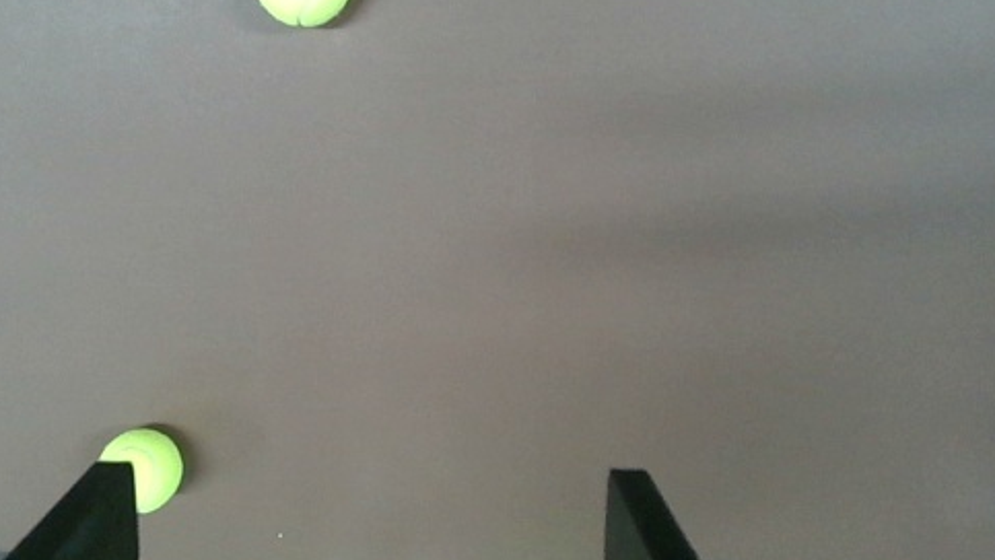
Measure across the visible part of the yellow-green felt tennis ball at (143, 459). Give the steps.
Real span ≈ 6.4 cm
Endpoints: (125, 433), (170, 497)
Apparent span = √((170 − 125)² + (497 − 433)²) = 78 px
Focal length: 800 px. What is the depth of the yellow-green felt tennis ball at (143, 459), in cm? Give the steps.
Distance from the camera = focal length × real span / apparent span = 800 × 6.4 / 78 = 65.6 cm
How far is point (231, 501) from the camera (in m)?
0.70
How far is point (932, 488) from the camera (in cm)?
68.1
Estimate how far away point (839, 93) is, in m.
0.61
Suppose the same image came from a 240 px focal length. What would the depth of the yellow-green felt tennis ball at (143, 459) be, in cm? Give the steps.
Distance from the camera = focal length × real span / apparent span = 240 × 6.4 / 78 = 19.7 cm
